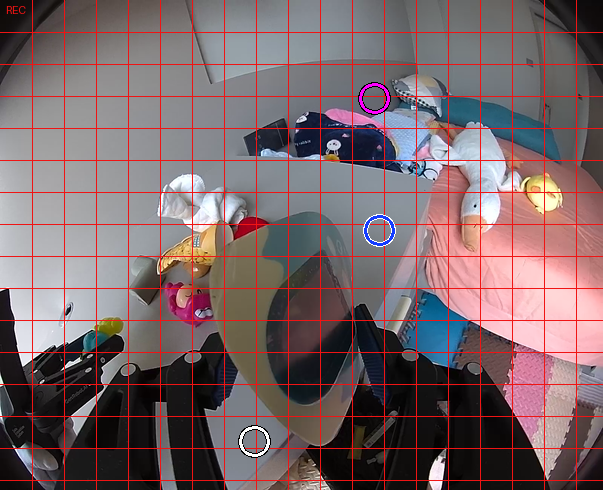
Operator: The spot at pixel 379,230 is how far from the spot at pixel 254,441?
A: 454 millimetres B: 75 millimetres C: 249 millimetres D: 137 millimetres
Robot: C: 249 millimetres
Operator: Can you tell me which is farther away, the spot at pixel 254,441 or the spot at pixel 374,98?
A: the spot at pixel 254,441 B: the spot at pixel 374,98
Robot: B: the spot at pixel 374,98
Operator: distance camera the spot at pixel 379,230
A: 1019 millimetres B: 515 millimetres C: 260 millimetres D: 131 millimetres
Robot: C: 260 millimetres
